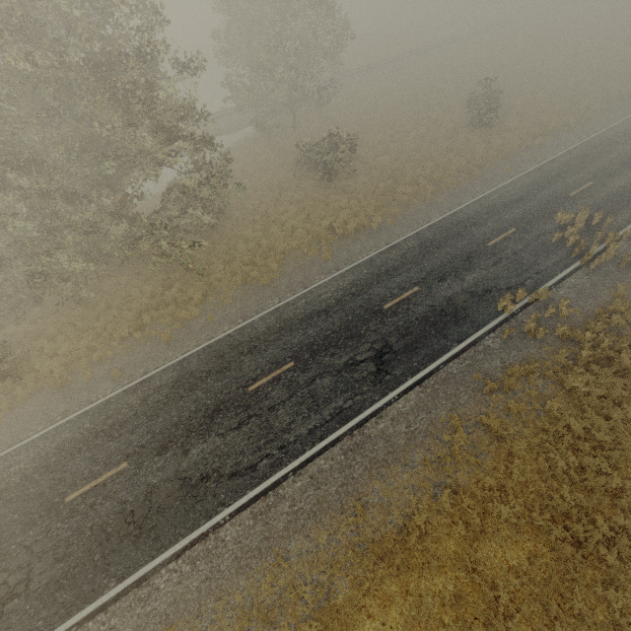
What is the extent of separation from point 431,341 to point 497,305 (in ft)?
12.8

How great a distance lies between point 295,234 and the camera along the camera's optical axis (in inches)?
805

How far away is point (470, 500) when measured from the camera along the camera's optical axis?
10.0 m

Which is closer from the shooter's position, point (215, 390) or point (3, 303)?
point (215, 390)

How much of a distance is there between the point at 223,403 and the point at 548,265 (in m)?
17.1

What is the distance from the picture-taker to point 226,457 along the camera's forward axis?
1173 cm

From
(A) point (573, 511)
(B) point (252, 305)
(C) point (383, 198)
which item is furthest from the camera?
(C) point (383, 198)

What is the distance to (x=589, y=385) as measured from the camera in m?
11.9

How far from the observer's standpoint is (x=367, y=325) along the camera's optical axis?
48.7ft

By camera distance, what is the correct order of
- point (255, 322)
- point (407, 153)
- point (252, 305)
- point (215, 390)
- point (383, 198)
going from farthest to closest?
point (407, 153) → point (383, 198) → point (252, 305) → point (255, 322) → point (215, 390)

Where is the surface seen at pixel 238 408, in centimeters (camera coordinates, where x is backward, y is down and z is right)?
(-1291, 381, -317)

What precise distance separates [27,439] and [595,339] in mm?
24228

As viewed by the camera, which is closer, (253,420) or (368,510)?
(368,510)

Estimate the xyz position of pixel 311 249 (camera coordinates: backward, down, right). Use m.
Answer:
(-19.23, -4.00, -0.27)

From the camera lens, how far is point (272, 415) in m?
12.6

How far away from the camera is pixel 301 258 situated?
19062 millimetres

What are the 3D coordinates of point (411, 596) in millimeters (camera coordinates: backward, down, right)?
(-9039, 8065, 2754)

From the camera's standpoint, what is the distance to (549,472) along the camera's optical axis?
33.9 feet

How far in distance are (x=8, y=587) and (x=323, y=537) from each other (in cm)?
1006

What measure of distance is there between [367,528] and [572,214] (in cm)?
1904

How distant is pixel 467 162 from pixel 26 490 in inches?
1251

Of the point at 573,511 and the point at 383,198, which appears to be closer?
the point at 573,511
